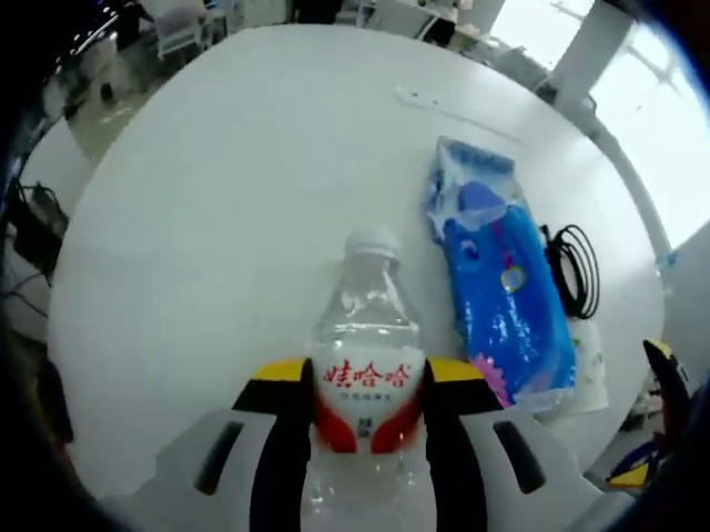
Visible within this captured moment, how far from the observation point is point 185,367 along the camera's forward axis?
10.7 centimetres

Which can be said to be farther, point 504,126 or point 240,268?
point 504,126

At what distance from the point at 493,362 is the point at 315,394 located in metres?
0.096

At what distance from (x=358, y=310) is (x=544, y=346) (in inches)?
4.41

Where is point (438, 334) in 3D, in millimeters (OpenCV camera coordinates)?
(51, 51, 151)

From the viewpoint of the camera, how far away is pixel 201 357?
0.370ft

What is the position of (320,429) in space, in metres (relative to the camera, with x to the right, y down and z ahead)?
(-0.019, 0.074, 0.082)

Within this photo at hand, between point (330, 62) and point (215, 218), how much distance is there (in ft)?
1.134

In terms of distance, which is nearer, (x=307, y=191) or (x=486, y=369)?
(x=486, y=369)

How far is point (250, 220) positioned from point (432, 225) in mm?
140

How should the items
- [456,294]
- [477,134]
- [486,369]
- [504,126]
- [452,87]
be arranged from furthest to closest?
[452,87], [504,126], [477,134], [456,294], [486,369]

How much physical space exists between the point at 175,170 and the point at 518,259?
0.298 metres

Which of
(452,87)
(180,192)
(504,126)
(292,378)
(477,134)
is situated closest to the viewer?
(292,378)

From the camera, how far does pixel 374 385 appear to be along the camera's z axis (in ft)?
0.272

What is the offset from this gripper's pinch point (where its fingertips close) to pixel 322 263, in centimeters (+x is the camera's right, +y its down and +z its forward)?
(-2.6, -4.8, 3.1)

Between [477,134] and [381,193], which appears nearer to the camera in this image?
[381,193]

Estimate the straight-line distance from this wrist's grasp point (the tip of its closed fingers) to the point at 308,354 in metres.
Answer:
0.032

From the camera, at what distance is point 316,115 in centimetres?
21.9

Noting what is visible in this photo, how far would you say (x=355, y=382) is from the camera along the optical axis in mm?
83

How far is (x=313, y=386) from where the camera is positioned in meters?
0.091

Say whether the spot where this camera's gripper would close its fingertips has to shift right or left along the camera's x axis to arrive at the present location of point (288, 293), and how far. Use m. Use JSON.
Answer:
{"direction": "left", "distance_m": 0.045}

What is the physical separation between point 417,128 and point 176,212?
0.265 metres

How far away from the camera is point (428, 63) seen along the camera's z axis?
39.4cm

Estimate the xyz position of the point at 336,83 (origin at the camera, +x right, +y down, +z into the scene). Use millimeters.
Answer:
(-39, -246, 260)

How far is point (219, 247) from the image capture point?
144 mm

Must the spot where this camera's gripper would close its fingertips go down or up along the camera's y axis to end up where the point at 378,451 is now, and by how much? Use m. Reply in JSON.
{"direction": "down", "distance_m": 0.029}

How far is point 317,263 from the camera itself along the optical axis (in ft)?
0.507
